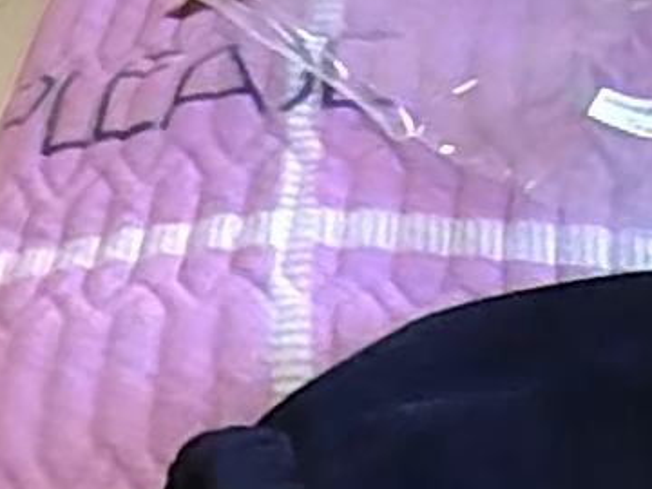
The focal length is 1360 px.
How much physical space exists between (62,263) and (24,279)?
15mm

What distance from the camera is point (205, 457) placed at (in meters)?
0.366

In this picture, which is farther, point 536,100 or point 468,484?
point 536,100

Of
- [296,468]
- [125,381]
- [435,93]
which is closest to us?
[296,468]

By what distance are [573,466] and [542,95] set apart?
0.139 m

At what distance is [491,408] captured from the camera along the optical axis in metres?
0.390

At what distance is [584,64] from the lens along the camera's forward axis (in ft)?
1.494

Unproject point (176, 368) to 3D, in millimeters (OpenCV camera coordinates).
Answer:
(-47, 39, 437)

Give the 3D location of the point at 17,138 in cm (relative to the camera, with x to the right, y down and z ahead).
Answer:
(-12.6, -4.4, 56.4)

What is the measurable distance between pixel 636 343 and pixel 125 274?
176 mm

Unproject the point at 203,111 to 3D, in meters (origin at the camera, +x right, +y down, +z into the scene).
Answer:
(-0.046, -0.050, 0.512)

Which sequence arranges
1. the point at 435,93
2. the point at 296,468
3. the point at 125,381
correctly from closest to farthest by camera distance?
the point at 296,468
the point at 125,381
the point at 435,93

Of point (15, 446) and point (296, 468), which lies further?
point (15, 446)

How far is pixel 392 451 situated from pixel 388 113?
157 millimetres

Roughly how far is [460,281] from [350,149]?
0.067 metres

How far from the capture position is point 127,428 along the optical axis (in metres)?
0.426

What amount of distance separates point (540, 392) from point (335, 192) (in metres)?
0.120

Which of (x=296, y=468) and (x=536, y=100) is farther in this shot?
(x=536, y=100)

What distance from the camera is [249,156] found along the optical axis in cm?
49.9

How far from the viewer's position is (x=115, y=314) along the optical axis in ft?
1.518

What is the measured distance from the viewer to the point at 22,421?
0.443 meters

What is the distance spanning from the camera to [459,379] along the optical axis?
15.44 inches

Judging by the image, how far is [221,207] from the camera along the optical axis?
49.2cm
